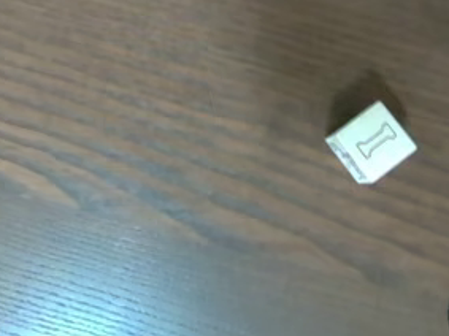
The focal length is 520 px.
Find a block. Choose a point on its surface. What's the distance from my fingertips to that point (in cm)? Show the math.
Where the fingertips would meet: pixel (206, 280), depth ≈ 9.5 cm
Block: pixel (372, 145), depth ≈ 25.8 cm
Ahead = object depth − fingertip depth = 25.8 − 9.5 = 16.3 cm
Right of the fingertips ≈ 8.1 cm
Down from the fingertips ≈ -1.0 cm
Straight-line distance = √(ahead² + right² + down²) = √(16.3² + 8.1² + (-1.0)²) = 18.2 cm
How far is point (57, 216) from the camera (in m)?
0.286
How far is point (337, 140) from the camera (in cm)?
26.4
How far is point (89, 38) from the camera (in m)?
0.303
